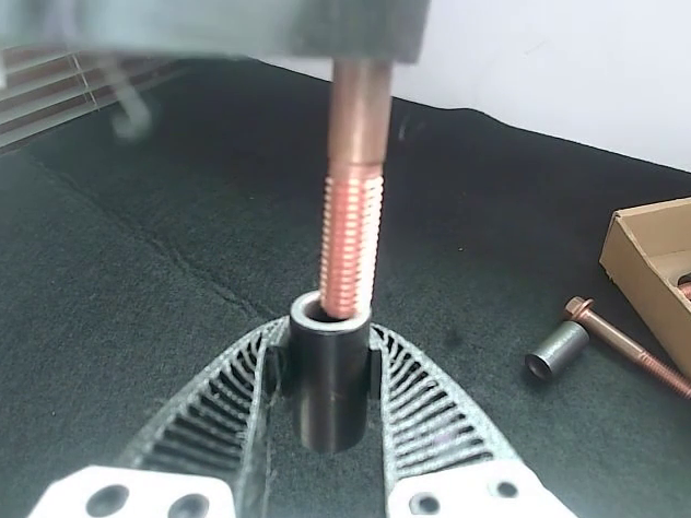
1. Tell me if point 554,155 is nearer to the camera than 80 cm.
Yes
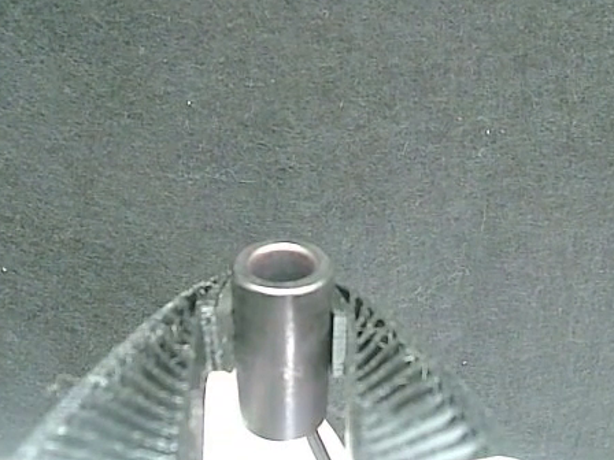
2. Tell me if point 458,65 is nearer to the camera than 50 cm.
Yes
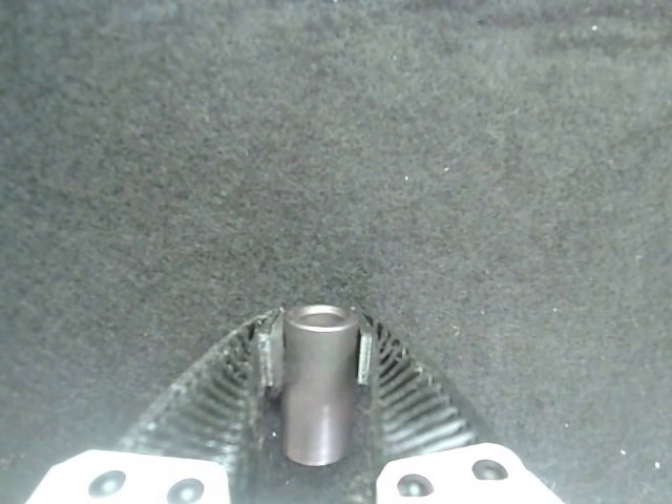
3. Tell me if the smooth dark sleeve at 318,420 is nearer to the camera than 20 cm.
Yes
